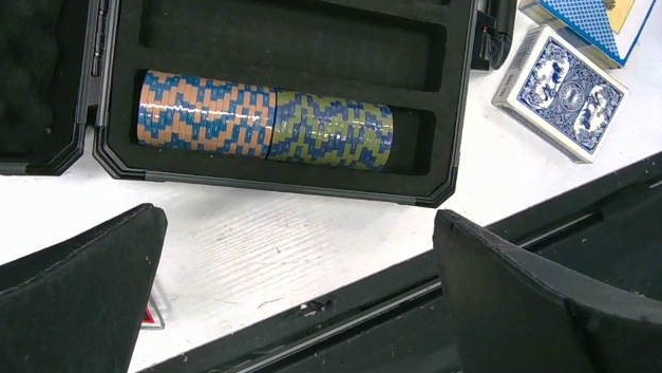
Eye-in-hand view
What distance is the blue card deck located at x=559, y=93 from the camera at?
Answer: Approximately 34 centimeters.
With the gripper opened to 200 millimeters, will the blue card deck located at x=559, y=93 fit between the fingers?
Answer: yep
